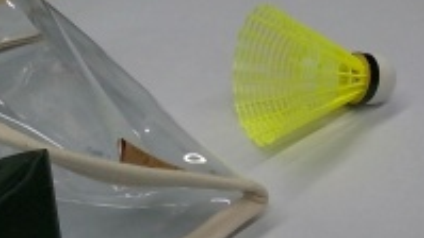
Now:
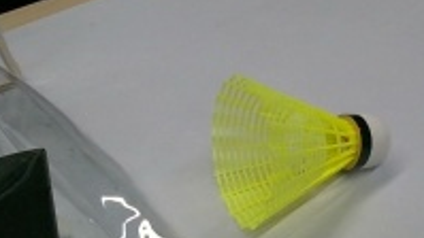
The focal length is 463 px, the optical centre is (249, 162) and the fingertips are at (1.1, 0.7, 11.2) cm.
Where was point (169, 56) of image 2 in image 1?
[189, 15]
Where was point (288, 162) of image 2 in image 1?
[303, 93]
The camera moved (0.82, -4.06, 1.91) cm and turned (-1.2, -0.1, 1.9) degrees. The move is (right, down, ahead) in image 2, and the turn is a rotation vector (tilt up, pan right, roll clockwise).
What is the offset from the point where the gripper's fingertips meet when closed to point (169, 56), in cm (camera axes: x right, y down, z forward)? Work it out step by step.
Match in image 1: (189, 15)
Lens distortion: small
Without the rotation = (189, 15) rotated by (1.2, 0.1, -1.9) degrees = (184, 6)
Parallax in y = 6 − 56 = -50 px
Pixels from centre = 6 − 162 = -156 px
Depth = (focal length × move down − pixels from centre × move ahead) / parallax = (463 × (-4.06) − (-156) × 1.91) / (-50) = (-1879.78 − (-297.96)) / (-50) = -1581.82 / (-50) = 31.6 cm
Right of the camera = (x − centre x) × depth / focal length = (169 − 249) × 31.6 / 463 = -5.5 cm
Down from the camera = (y − centre y) × depth / focal length = (56 − 162) × 31.6 / 463 = -7.2 cm
From the fingertips = (right, down, depth) − fingertips = (-5.5, -7.2, 31.6) − (1.1, 0.7, 11.2) = (-6.6, -7.9, 20.4) cm
Would closing now pinch that exact spot? no
